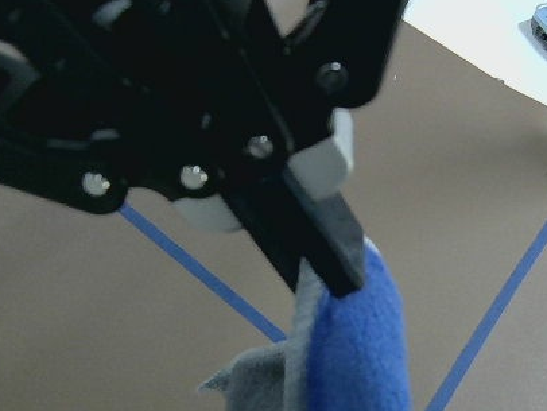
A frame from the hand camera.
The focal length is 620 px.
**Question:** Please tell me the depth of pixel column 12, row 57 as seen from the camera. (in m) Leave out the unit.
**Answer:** 0.127

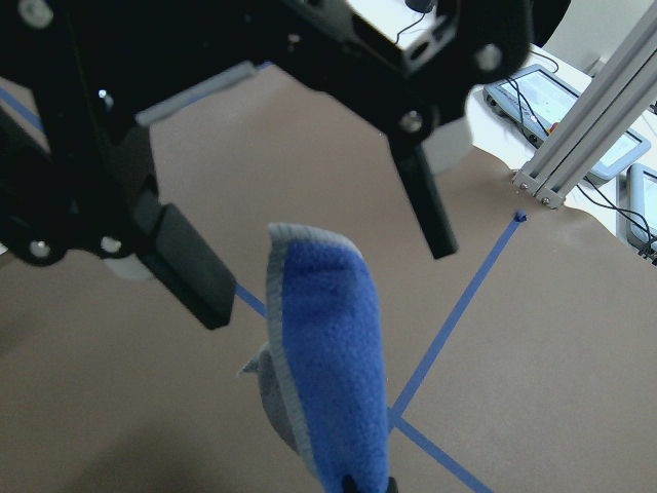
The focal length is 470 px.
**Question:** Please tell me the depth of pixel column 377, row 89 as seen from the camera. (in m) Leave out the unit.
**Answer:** 0.113

